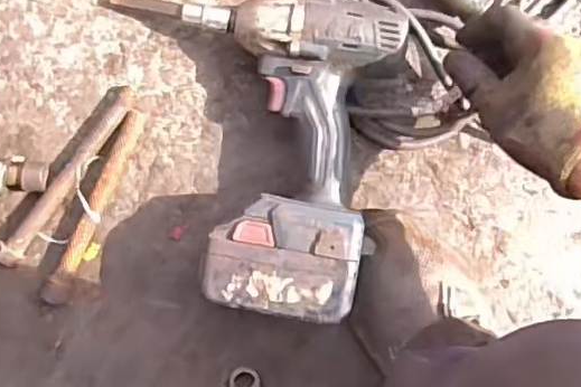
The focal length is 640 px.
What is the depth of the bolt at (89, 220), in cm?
52.0
